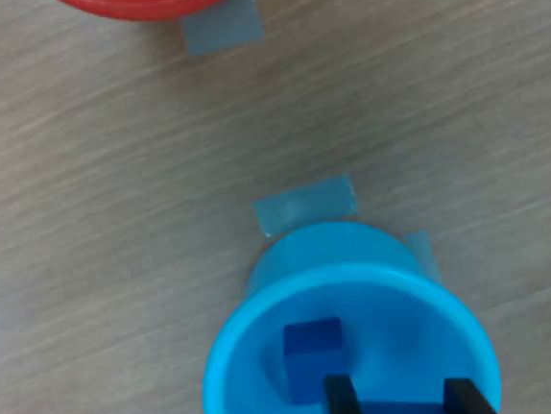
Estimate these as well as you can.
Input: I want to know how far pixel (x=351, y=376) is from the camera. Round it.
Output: 27 cm.
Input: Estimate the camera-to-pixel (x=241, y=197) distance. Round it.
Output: 26 cm.
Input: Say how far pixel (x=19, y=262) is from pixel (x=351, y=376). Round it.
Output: 16 cm.
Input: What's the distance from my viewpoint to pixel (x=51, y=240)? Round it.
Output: 27 cm.
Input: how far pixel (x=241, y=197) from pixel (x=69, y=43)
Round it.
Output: 9 cm.
